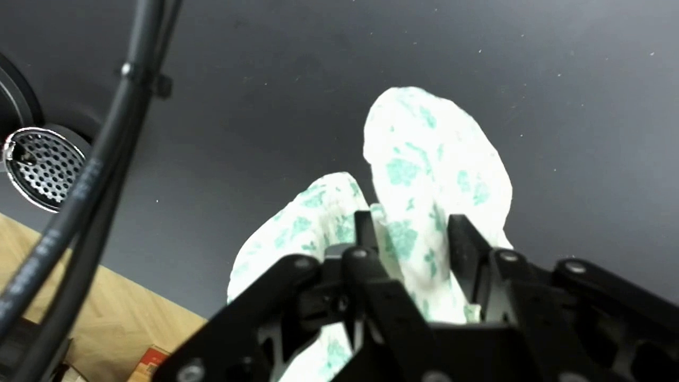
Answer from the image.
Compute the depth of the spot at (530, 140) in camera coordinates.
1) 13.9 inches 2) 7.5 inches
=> 1)
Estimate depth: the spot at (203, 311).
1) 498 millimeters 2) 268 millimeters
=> 1)
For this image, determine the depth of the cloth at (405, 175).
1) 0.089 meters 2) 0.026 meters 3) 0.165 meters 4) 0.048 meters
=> 3)
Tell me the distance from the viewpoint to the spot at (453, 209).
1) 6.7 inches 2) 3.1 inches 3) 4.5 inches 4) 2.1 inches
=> 1)
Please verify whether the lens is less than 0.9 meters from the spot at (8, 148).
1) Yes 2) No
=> 1)
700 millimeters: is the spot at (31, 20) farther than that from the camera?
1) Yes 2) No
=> 2)
